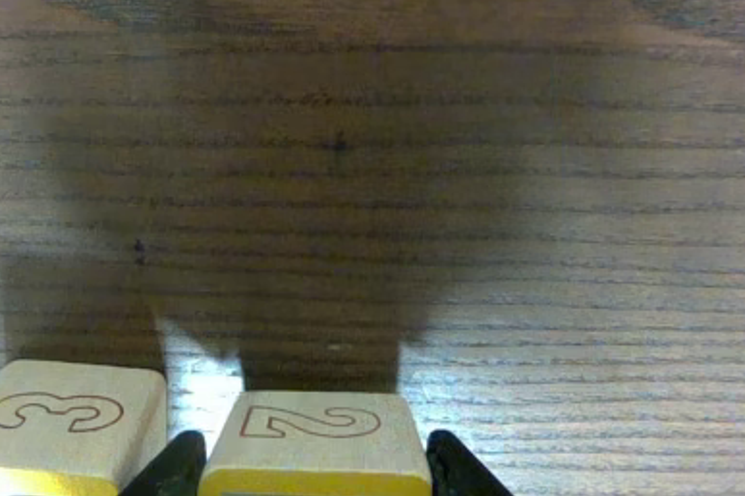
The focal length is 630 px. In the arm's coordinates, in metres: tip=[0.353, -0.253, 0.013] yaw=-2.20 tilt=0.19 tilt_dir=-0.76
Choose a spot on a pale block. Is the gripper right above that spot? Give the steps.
Pale block: at (43, 464)
Spot straight below the gripper: (301, 468)
Offset right in the picture ≈ -0.035 m
Offset up in the picture ≈ 0.005 m
Picture right, in the arm's axes = (cos(yaw), sin(yaw)) = (cos(-2.20), sin(-2.20)) = (-0.589, -0.808)
Picture up, in the arm's axes = (-sin(yaw), cos(yaw)) = (0.808, -0.589)
Move = offset right · picture right + offset up · picture up = -0.035 · (-0.589, -0.808) + 0.005 · (0.808, -0.589) = (0.025, 0.025) m
New position = tip + move = (0.353, -0.253) + (0.025, 0.025) = (0.378, -0.228) m
Distance to move = √(0.025² + 0.025²) = 0.035 m
Lined up (within 0.02 m)? 0.035 ≥ 0.02, so no
